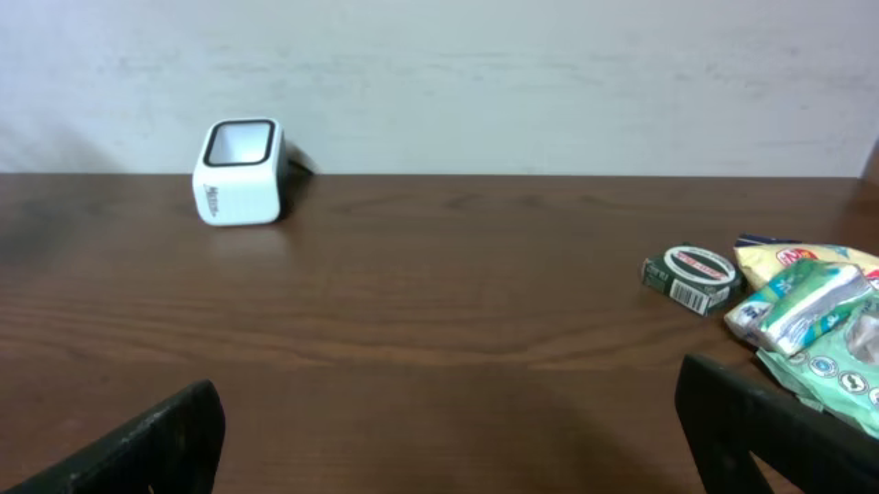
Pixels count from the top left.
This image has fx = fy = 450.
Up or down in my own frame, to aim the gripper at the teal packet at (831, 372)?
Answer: Move the gripper down.
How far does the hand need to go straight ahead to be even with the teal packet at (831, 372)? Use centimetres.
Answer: Around 14.4 centimetres forward.
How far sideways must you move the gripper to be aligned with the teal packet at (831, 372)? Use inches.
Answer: From here, 9.5 inches right.
